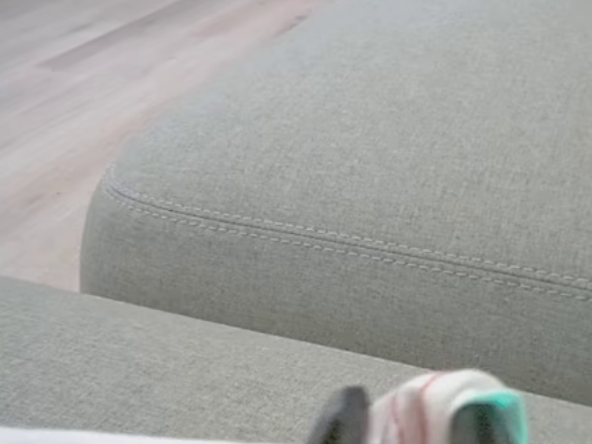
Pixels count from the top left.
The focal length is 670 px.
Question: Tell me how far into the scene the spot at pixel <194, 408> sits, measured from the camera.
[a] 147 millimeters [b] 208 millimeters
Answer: [b]

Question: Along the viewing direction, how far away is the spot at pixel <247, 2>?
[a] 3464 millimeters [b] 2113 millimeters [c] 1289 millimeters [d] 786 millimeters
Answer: [b]

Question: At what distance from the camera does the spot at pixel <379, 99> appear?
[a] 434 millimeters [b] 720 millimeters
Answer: [a]

